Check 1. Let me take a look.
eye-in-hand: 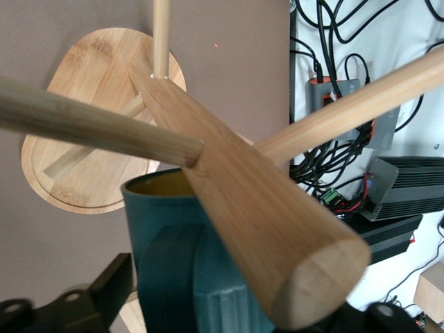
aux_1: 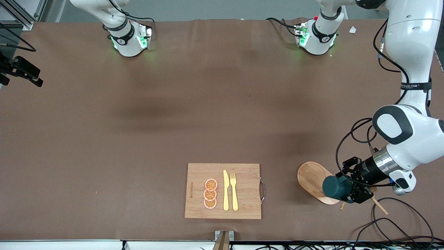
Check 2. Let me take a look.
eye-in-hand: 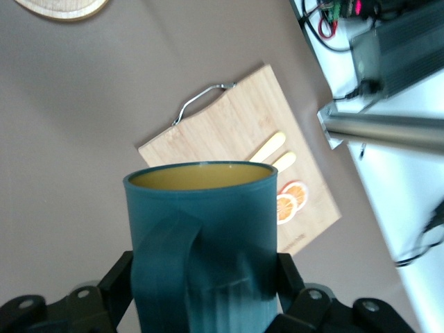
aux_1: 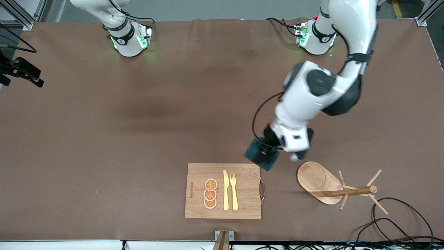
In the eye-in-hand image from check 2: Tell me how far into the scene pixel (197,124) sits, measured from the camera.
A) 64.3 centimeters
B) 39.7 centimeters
B)
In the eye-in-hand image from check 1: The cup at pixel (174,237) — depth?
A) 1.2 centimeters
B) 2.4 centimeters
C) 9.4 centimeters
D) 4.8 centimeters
C)
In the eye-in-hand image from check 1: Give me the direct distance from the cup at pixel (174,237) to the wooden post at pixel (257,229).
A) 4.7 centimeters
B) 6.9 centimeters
A)
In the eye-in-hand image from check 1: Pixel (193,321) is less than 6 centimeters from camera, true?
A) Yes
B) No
B)
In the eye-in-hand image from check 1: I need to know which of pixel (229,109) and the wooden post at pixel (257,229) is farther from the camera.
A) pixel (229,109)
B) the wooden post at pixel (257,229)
A)
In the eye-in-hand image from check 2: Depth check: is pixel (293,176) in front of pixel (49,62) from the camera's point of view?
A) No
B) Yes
A)
